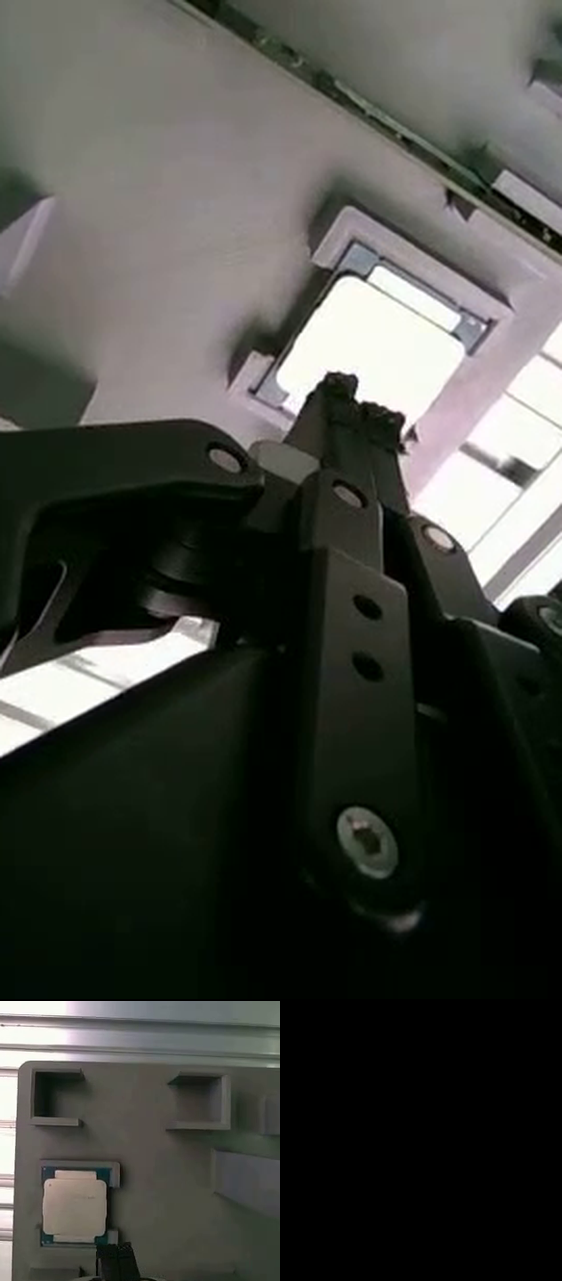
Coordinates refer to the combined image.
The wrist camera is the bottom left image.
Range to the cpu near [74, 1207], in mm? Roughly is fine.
239
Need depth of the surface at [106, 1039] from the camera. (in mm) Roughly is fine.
260
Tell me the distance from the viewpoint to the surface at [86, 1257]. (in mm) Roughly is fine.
256
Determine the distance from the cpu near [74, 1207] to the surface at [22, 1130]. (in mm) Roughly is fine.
67
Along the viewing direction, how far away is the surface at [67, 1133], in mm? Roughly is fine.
252
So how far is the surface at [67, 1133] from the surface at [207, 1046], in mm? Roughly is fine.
124
